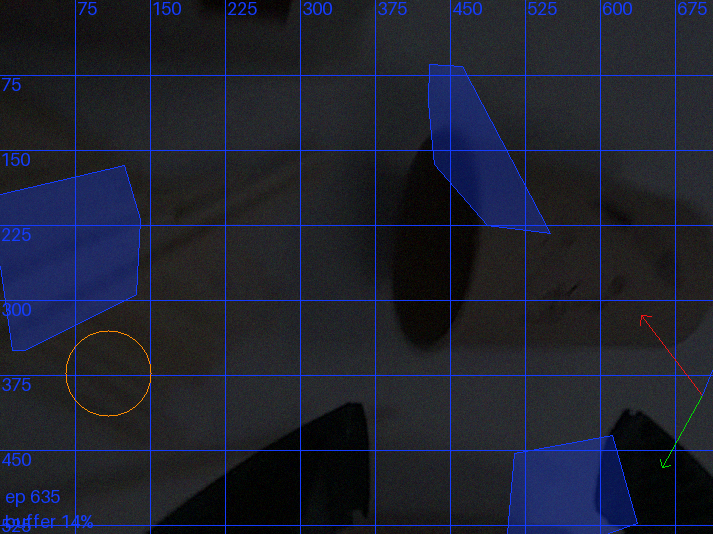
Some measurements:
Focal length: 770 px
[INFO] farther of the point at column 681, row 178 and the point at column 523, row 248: point at column 681, row 178
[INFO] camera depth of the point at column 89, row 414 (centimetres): 26.1
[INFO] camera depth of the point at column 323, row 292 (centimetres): 27.1
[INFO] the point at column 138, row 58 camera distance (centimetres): 25.3
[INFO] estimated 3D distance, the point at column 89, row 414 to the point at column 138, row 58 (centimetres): 11.9
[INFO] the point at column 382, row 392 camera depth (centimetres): 27.9
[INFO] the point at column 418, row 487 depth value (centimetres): 28.6
